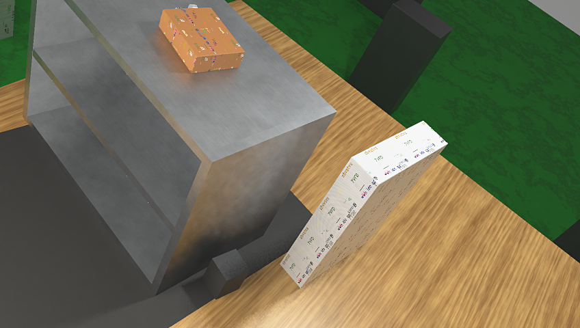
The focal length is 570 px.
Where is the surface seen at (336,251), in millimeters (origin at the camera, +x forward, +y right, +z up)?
(922, 74, -141)

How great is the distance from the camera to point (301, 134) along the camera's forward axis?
76.1cm

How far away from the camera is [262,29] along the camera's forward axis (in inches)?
55.97

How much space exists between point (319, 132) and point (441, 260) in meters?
0.465

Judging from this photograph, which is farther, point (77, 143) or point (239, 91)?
point (77, 143)

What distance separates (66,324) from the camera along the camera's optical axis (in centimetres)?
76.6

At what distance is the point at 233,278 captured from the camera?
0.847 meters

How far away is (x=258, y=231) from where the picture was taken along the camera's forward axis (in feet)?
3.123

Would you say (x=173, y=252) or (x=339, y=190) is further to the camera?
(x=339, y=190)

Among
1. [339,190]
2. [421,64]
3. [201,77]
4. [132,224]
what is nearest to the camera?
[201,77]

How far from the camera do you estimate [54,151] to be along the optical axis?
3.040ft

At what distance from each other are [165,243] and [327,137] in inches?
18.78

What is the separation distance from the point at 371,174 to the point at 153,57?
32.1 centimetres

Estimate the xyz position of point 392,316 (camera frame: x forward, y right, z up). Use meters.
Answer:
(0.981, 0.176, -0.261)

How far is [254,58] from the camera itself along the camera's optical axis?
79.9cm

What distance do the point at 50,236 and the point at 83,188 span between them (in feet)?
0.312

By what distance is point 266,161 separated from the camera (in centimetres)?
74.6

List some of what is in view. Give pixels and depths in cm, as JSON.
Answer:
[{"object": "box", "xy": [201, 39], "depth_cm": 73.3}, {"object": "block", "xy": [226, 273], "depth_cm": 84.4}]
